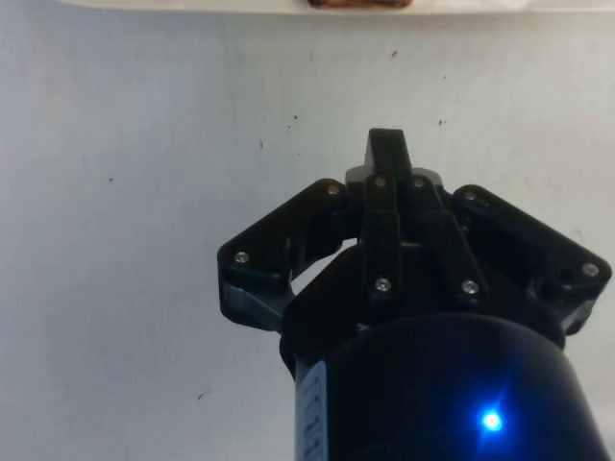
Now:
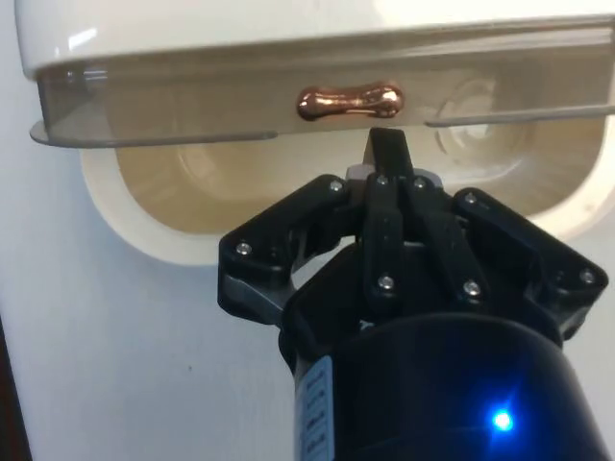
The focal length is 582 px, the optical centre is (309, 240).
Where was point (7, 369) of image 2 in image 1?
out of view
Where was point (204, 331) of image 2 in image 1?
[123, 137]
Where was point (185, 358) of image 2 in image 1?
[101, 172]
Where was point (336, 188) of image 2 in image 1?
moved
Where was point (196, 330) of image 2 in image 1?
[112, 136]
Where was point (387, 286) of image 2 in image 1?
moved
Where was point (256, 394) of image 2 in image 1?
[194, 219]
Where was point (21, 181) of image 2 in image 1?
out of view
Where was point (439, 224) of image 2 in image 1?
moved
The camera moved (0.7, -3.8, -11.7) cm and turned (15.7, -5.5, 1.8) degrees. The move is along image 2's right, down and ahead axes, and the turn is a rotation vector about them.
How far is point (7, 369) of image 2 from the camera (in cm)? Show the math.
In image 1: out of view, so can't triangulate
Depth ≈ 58.6 cm
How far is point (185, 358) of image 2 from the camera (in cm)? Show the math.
In image 1: (101, 172)
Lens distortion: small
Corrected for the turn = (101, 172) rotated by (-15.7, 5.5, -1.8) degrees = (162, 338)
Shift in x = 162 − 185 = -23 px
Pixels from centre = 162 − 309 = -147 px
Depth = (focal length × move right − pixels from centre × move ahead) ÷ shift = (582 × 0.7 − (-147) × (-11.7)) ÷ (-23) = (407.4 − 1719.9) ÷ (-23) = -1312.5 ÷ (-23) = 57.1 cm
